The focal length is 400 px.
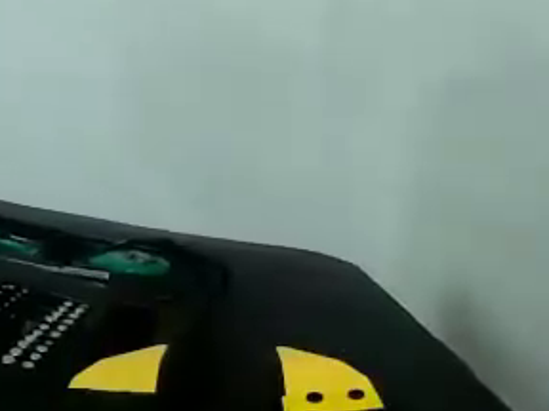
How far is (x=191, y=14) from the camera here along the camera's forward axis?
1.837 ft

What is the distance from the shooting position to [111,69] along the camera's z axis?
562 millimetres

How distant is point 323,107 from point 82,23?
1.342 feet

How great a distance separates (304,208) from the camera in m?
0.606

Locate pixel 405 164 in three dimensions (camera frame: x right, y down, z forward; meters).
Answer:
(0.205, -0.061, 0.607)

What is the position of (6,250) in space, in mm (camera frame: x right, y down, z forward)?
(-200, 39, 256)

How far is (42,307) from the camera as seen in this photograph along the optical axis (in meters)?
0.187

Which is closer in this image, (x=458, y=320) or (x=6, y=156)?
(x=6, y=156)

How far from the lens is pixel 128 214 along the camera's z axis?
23.24 inches

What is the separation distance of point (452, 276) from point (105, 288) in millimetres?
574

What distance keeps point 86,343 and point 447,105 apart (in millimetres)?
611

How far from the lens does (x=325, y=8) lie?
57.1 cm

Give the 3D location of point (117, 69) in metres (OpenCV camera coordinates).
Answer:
(-0.241, -0.209, 0.563)

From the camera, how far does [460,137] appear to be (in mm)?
606

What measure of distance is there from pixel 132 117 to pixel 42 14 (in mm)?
255

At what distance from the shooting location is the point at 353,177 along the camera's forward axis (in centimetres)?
60.5

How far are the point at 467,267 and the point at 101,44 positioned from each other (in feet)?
2.320

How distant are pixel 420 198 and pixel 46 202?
60.0cm

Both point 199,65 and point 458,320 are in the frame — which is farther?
point 458,320

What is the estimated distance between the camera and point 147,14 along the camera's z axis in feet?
1.821
